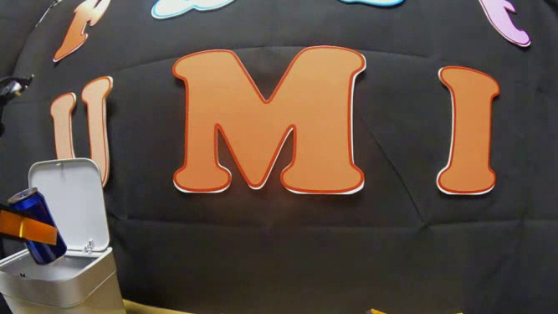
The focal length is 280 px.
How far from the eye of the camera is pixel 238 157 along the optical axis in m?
0.584

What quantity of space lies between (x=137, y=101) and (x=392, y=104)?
0.601 m

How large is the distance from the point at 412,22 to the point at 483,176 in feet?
1.695

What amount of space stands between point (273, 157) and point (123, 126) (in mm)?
382

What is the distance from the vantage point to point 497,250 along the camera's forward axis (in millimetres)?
565

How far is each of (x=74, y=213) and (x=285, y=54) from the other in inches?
25.78

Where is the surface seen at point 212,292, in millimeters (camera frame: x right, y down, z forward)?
(-180, 391, 600)

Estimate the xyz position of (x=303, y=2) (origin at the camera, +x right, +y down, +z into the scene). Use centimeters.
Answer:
(5.7, -46.8, 60.2)

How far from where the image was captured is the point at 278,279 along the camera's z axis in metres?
0.594

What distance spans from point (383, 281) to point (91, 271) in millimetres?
682

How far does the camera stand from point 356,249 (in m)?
0.585

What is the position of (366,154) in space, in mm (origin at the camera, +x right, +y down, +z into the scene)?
(193, -10, 579)

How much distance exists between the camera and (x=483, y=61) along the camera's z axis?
58.4cm

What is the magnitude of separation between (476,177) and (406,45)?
1.402 feet

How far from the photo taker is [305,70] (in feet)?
1.899

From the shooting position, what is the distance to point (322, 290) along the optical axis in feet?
1.942

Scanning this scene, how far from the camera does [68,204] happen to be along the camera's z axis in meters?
0.494

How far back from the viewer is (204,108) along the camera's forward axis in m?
0.574
